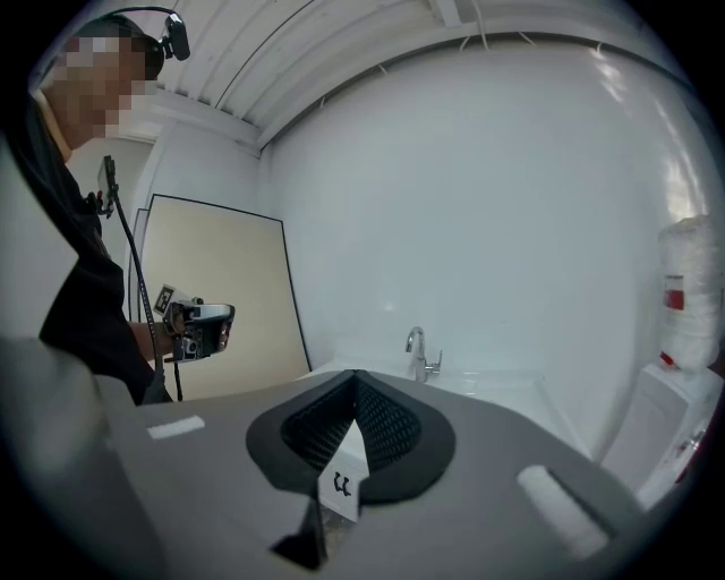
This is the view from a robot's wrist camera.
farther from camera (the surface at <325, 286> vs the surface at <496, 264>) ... surface at <325, 286>
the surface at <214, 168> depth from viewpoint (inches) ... 43
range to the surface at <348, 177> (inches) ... 37
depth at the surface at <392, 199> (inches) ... 31
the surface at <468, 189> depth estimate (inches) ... 24
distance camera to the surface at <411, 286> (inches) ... 30
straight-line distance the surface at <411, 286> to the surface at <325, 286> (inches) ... 20
